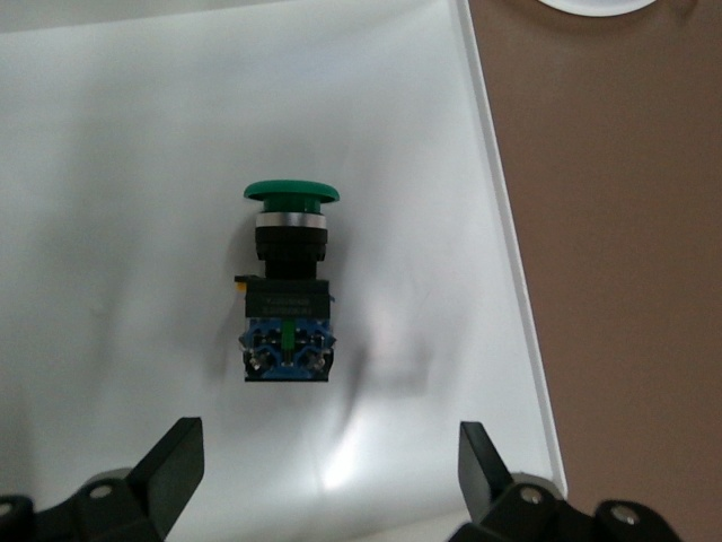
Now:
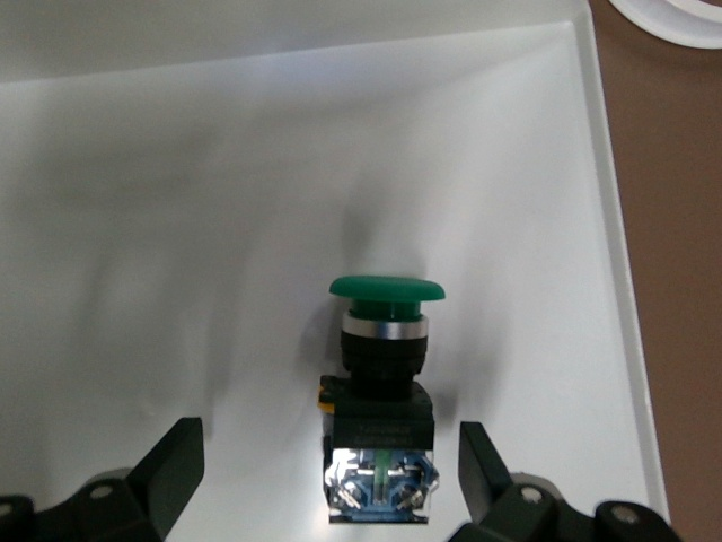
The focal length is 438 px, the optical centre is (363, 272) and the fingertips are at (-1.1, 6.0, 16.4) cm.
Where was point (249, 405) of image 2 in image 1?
[184, 306]
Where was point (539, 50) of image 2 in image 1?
[421, 4]
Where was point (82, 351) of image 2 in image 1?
[43, 259]
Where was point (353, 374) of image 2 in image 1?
[265, 262]
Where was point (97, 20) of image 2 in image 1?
out of view
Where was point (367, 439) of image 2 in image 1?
[274, 309]
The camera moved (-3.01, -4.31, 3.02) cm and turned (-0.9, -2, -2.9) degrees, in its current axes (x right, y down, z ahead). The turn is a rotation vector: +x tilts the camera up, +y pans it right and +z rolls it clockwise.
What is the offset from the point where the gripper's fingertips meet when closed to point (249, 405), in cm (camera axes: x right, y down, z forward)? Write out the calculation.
In image 1: (184, 306)
Lens distortion: small
With the camera's turn undone = (184, 306) rotated by (0.9, 2, 2.9) degrees = (200, 290)
Disparity in y = 290 - 405 = -115 px
Pixels from centre = 290 - 272 = 18 px
Depth = (focal length * move down - pixels from centre * move ahead) / disparity = (438 * (-4.31) - 18 * 3.02) / (-115) = (-1887.78 - 54.36) / (-115) = -1942.14 / (-115) = 16.9 cm
Right of the camera = (x - centre x) * depth / focal length = (249 - 363) * 16.9 / 438 = -4.4 cm
Down from the camera = (y - centre y) * depth / focal length = (405 - 272) * 16.9 / 438 = 5.1 cm
From the fingertips = (right, down, depth) - fingertips = (-4.4, 5.1, 16.9) - (-1.1, 6.0, 16.4) = (-3.3, -0.9, 0.5) cm
Is that point where the fingertips would close? maybe
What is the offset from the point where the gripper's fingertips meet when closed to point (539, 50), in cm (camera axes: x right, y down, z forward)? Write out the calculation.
In image 1: (421, 4)
Lens distortion: small
With the camera's turn undone = (421, 4) rotated by (0.9, 2, 2.9) degrees = (451, -3)
Disparity in x = 451 - 539 = -88 px
Pixels from centre = 451 - 363 = 88 px
Depth = (focal length * move right - pixels from centre * move ahead) / disparity = (438 * (-3.01) - 88 * 3.02) / (-88) = (-1318.38 - 265.76) / (-88) = -1584.14 / (-88) = 18.0 cm
Right of the camera: about 7.4 cm
Down from the camera: about -9.2 cm
From the fingertips = (right, down, depth) - fingertips = (7.4, -9.2, 18.0) - (-1.1, 6.0, 16.4) = (8.5, -15.2, 1.6) cm
Is that point where the fingertips would close? no
